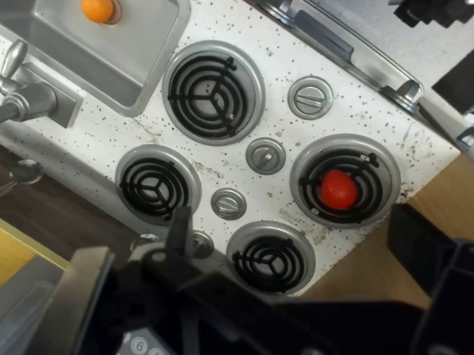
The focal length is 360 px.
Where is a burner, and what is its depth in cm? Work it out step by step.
Position in the image: (214, 91)
Edge pixels: (208, 41), (220, 145)
Size in pixels = √((220 − 208)² + (145 − 41)²) = 105 px
Real size ≈ 13.3 cm
Distance = focal length × real size / size in pixels = 360 × 13.3 / 105 = 45.6 cm
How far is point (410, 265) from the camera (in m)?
0.144
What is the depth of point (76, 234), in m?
0.535
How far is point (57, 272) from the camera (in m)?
0.431
